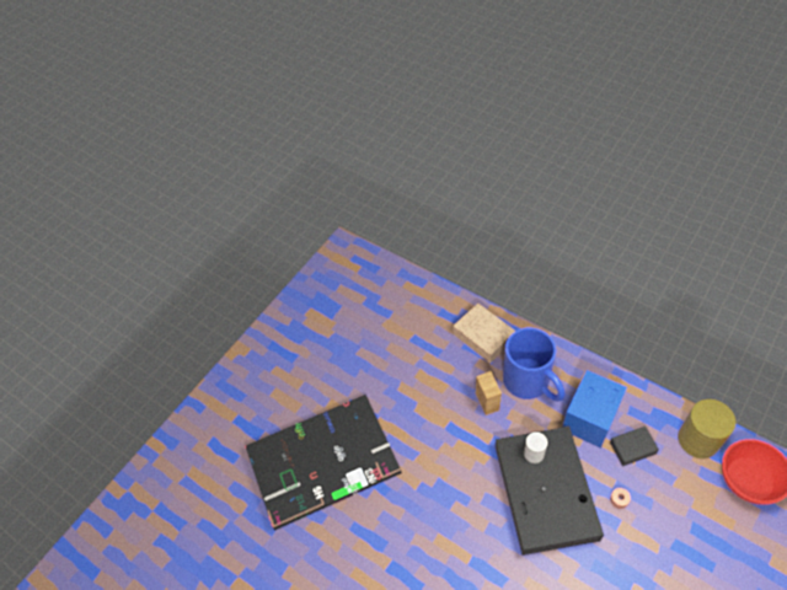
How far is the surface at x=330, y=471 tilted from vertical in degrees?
90
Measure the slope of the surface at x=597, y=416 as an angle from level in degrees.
1
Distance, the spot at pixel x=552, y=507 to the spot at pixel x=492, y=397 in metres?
0.17
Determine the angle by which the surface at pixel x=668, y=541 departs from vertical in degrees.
90
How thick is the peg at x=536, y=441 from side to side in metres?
0.03
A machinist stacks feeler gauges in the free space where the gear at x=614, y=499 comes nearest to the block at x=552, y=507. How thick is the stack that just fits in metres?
0.03
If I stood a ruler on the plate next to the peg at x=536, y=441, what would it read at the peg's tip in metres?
0.04
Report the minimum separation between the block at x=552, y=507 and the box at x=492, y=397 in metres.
0.05
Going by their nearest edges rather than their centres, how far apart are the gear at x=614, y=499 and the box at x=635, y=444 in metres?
0.04
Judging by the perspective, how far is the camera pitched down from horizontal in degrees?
56
